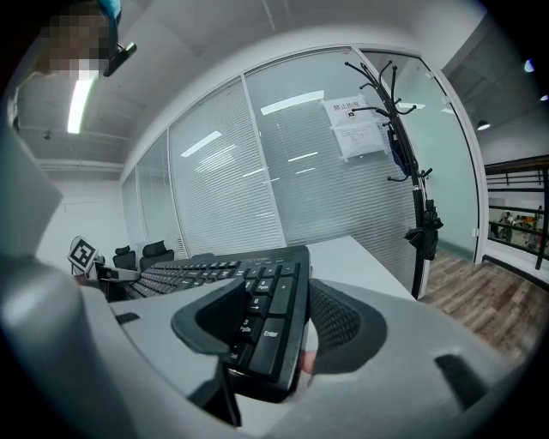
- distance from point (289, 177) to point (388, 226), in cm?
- I get 73.6 centimeters.
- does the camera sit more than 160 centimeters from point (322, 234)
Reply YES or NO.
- NO.
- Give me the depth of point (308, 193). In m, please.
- I'd say 0.812 meters.
